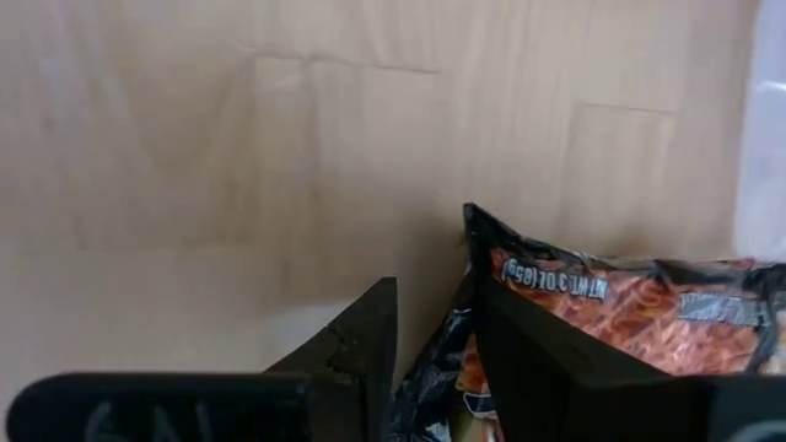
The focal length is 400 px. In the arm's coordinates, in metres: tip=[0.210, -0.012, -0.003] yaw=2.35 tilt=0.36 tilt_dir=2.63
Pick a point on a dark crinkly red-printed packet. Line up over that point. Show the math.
Dark crinkly red-printed packet: at (614, 321)
Going straight down, the gripper lands at: (423, 284)
Error right in the picture ≈ 0.049 m
Error up in the picture ≈ -0.009 m
Picture right, in the arm's axes = (cos(yaw), sin(yaw)) = (cos(2.35), sin(2.35)) = (-0.703, 0.711)
Picture up, in the arm's axes = (-sin(yaw), cos(yaw)) = (-0.711, -0.703)
Move = error right × picture right + error up × picture up = 0.049 × (-0.703, 0.711) + (-0.009) × (-0.711, -0.703) = (-0.028, 0.041) m
New position = tip + move = (0.210, -0.012) + (-0.028, 0.041) = (0.182, 0.029) m
Distance to move = √((-0.028)² + 0.041²) = 0.050 m
Lined up to begin with (within 0.02 m)? 0.050 ≥ 0.02, so no
